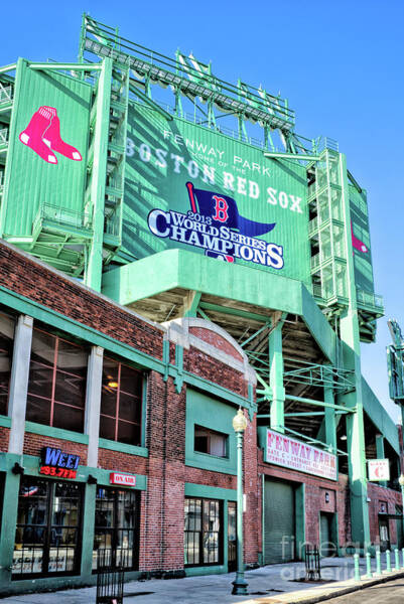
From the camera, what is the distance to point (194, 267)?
3656 cm

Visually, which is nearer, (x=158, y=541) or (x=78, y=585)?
(x=78, y=585)

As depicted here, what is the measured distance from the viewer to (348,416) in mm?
48781

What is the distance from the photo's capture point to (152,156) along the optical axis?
44.2m

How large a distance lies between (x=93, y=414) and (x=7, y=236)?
20987mm

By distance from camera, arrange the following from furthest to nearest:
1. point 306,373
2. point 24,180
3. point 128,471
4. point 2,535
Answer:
point 306,373 > point 24,180 > point 128,471 > point 2,535

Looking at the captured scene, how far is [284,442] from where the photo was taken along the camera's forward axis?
3184cm

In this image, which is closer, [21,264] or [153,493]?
[21,264]

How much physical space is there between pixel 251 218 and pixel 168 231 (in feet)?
24.9

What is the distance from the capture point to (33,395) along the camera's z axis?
17.2 m

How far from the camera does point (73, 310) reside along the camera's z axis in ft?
60.6

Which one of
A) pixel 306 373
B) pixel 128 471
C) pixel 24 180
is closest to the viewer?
pixel 128 471

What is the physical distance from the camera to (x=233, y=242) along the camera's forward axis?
1820 inches

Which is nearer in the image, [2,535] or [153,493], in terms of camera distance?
[2,535]

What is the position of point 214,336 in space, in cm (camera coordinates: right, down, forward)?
(51, 147, 2658)

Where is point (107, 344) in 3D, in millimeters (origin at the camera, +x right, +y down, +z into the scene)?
(-2985, 1350, 19766)

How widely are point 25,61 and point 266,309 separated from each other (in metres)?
21.7

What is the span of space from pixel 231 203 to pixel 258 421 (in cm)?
2142

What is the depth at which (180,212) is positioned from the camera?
1747 inches

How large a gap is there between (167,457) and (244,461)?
245 inches

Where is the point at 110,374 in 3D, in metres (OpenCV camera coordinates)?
(-2.99, 2.38, 20.45)

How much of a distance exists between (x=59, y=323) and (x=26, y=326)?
1.31 metres

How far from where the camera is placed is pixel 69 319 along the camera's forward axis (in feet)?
59.6
